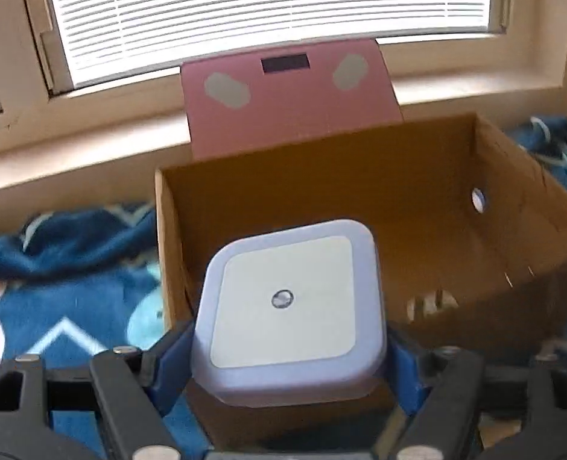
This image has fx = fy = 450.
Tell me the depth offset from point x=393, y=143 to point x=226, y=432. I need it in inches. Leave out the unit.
-5.4

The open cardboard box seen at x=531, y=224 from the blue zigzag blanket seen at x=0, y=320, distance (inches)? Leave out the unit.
23.1

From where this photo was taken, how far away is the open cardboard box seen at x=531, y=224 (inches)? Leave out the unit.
15.4

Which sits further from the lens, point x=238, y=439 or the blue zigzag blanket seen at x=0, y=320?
blue zigzag blanket seen at x=0, y=320

